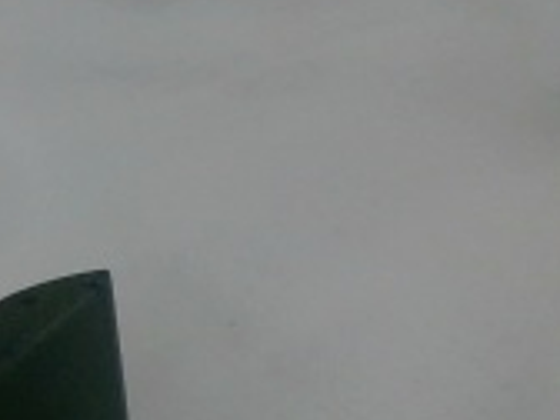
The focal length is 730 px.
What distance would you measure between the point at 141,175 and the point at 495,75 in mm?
178

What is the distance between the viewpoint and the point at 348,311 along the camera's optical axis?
0.207 meters

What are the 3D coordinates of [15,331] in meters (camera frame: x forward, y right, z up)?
(0.078, -0.026, -0.012)

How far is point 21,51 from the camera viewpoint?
274 millimetres

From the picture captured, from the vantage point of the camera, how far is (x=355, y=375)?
0.191 metres

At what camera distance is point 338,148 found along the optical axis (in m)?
0.265

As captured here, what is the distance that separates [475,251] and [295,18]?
0.149 metres

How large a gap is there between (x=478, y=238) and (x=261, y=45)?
0.127 meters

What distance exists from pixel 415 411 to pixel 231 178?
9.9cm

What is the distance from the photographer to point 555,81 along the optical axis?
0.339 m

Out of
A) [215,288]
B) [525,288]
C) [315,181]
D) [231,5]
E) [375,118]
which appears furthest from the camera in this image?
[231,5]

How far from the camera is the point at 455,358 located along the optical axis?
0.657 feet

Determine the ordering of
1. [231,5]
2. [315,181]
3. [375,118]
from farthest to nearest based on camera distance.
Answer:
[231,5] > [375,118] > [315,181]

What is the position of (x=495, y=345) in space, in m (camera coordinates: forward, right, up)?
(0.206, 0.064, -0.040)

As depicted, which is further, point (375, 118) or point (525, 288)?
point (375, 118)

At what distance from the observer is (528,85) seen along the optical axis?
331mm

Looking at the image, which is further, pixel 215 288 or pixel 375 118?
pixel 375 118

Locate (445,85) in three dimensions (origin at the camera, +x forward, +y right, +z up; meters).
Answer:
(0.314, 0.073, 0.055)

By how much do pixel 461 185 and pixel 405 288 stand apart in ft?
0.207

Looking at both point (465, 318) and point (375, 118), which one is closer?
point (465, 318)

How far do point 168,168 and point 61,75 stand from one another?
58 mm

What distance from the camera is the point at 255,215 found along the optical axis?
231 mm

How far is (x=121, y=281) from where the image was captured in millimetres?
203
